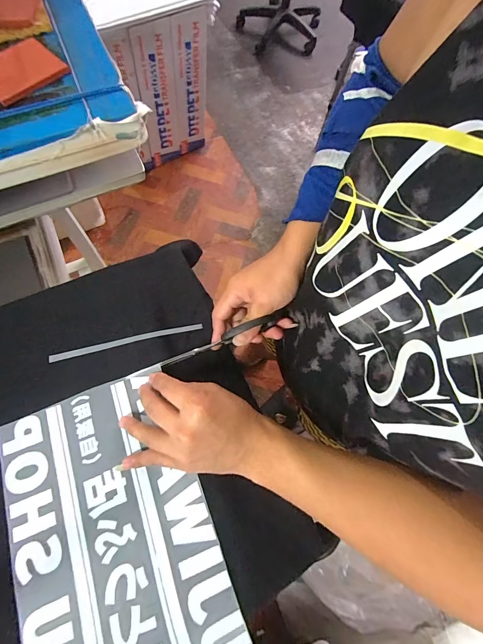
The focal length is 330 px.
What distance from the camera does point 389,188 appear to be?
0.692ft

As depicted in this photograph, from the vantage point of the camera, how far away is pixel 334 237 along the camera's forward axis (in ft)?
0.915

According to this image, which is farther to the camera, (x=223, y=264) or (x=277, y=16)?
(x=277, y=16)

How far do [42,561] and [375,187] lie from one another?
0.443m

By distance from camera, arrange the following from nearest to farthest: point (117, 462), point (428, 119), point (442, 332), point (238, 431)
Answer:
1. point (428, 119)
2. point (442, 332)
3. point (238, 431)
4. point (117, 462)

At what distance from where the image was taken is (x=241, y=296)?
14.50 inches

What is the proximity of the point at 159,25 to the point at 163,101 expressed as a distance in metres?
0.299

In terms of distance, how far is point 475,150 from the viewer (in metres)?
0.157

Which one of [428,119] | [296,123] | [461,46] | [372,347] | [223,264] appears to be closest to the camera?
[461,46]

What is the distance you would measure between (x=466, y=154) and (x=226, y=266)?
1.258 m

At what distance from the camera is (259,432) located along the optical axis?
1.079 feet

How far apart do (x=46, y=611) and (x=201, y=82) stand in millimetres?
1634

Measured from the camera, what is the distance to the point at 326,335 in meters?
0.323

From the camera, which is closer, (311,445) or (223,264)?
(311,445)

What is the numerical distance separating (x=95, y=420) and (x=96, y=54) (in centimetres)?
45.3

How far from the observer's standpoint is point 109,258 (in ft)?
4.710

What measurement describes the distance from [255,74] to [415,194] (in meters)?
2.338

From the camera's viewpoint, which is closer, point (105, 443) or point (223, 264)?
point (105, 443)

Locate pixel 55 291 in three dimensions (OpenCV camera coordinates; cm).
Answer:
(-23.9, -4.4, 40.5)

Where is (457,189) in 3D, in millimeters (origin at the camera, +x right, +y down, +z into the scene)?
(116, -74, 172)

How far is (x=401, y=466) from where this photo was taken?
0.312 metres

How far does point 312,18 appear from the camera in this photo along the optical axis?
1.973m

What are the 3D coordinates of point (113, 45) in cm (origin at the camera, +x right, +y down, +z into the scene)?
(-43.3, -94.0, 95.7)
